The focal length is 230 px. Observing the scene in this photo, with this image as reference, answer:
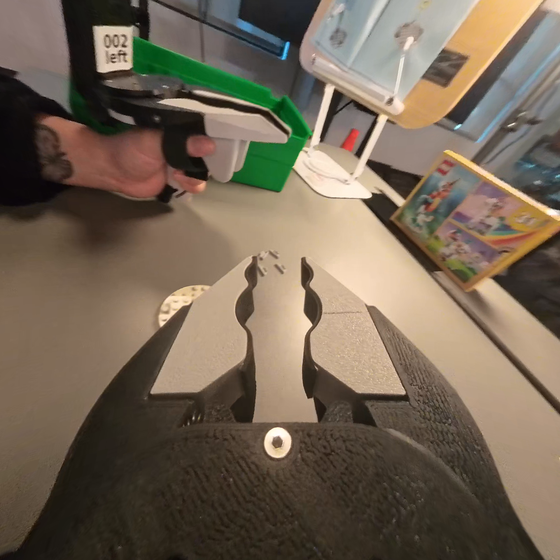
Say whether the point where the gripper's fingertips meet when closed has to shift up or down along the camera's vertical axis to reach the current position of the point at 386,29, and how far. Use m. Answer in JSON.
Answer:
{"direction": "up", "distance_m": 0.394}

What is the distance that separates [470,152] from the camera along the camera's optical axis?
400.3 centimetres

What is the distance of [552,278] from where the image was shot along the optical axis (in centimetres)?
290.1

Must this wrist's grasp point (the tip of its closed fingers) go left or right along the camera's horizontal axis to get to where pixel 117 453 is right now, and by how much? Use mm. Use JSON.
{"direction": "left", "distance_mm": 36}

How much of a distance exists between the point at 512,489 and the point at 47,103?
524mm

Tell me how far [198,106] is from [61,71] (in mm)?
2891

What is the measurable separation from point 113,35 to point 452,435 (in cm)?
31.4

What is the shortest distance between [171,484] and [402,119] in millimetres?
504

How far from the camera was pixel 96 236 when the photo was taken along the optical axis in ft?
0.74

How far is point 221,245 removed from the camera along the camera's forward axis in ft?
0.90

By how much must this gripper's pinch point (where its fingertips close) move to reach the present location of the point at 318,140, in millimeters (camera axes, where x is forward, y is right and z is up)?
(409, 92, 319)

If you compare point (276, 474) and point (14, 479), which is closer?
point (276, 474)

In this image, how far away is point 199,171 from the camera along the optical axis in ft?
0.72

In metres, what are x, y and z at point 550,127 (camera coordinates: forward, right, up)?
(3.684, 4.238, 2.390)

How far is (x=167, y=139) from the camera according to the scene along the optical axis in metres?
0.20

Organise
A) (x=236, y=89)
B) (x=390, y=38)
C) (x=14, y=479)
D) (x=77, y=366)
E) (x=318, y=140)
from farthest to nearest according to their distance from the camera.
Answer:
1. (x=318, y=140)
2. (x=236, y=89)
3. (x=390, y=38)
4. (x=77, y=366)
5. (x=14, y=479)

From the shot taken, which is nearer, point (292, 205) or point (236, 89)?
point (292, 205)

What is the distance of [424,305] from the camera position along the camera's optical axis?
32.6 centimetres

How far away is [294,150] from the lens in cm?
34.9

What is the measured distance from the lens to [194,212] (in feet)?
0.97

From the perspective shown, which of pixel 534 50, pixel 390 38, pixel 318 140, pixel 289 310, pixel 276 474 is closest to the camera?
pixel 276 474

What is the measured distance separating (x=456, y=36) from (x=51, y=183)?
0.55 meters

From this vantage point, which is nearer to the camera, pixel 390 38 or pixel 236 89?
pixel 390 38

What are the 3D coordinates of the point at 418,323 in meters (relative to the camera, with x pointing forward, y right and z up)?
(0.296, 0.174, -0.054)

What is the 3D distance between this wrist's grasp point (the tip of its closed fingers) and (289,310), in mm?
100

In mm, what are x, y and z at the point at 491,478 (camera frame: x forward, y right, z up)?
(48, 43, -41)

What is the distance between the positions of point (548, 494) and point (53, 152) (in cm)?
52.6
